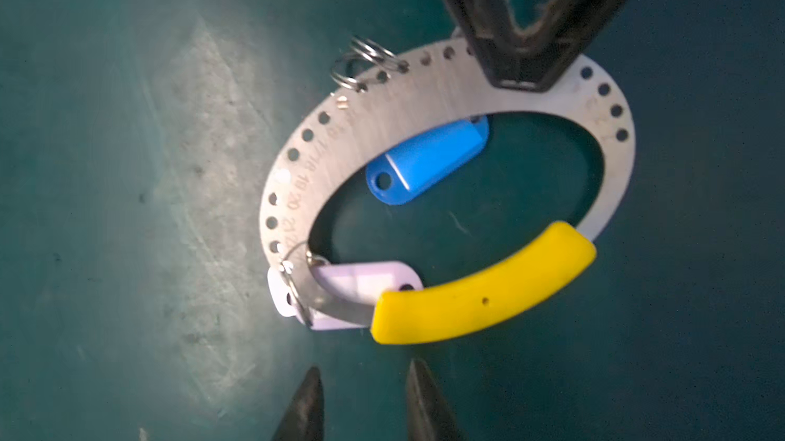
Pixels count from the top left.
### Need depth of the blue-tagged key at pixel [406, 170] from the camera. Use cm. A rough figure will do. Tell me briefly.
In this image, the depth of the blue-tagged key at pixel [406, 170] is roughly 13 centimeters.

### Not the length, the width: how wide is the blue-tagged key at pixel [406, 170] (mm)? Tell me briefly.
Edge to edge, the blue-tagged key at pixel [406, 170] spans 17 millimeters.

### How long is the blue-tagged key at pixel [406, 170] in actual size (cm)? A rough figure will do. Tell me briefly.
At full length, the blue-tagged key at pixel [406, 170] measures close to 5 centimeters.

